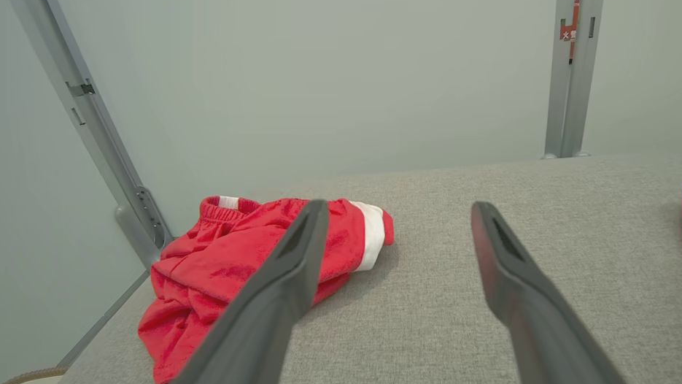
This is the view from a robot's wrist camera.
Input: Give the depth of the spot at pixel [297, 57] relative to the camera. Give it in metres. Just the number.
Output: 0.700
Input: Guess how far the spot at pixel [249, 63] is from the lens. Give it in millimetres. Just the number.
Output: 723
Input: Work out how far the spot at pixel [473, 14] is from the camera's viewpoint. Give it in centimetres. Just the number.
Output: 60.1
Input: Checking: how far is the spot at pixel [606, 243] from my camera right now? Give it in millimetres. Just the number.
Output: 258
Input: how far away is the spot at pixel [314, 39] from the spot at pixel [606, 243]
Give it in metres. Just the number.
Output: 0.593
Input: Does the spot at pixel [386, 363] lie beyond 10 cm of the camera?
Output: Yes
